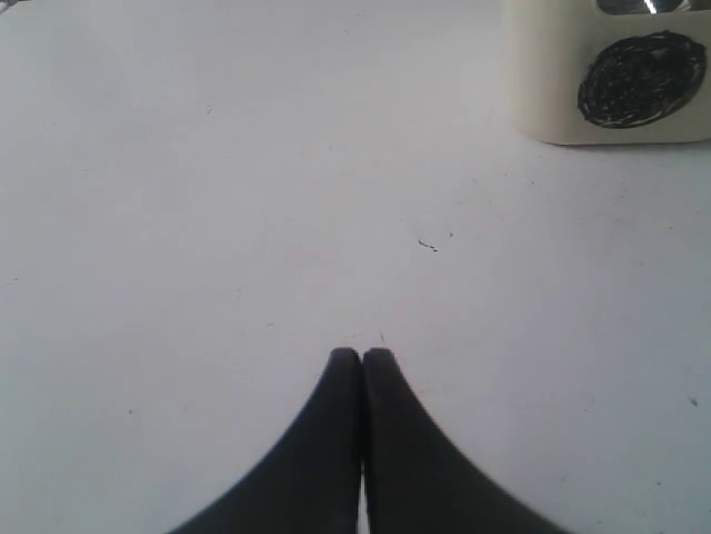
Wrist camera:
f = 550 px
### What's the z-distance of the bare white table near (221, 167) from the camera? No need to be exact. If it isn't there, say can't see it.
approx. 408 mm

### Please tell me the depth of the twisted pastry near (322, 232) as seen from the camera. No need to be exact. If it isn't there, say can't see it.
can't see it

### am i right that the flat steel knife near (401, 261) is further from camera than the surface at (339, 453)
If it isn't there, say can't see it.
can't see it

